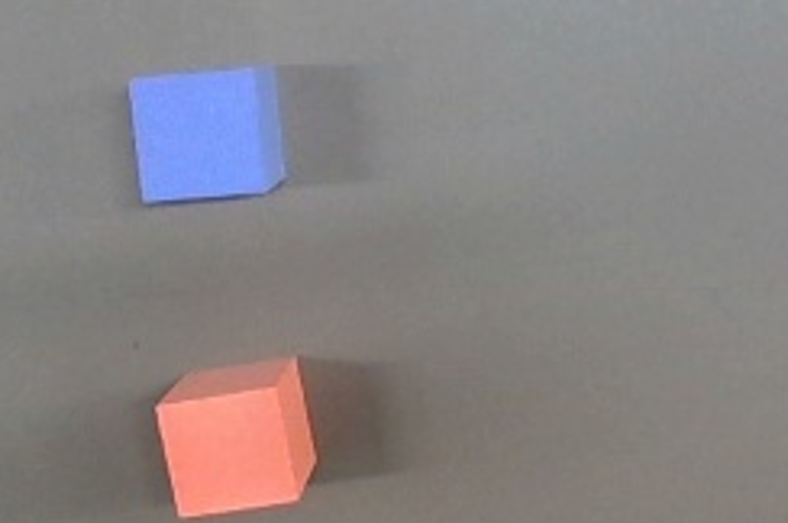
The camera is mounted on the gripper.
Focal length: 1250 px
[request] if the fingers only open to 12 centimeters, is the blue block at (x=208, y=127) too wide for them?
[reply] no
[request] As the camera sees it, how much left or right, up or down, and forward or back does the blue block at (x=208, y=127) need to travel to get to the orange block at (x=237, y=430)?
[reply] right 0.9 centimeters, then down 14.9 centimeters, then forward 2.4 centimeters
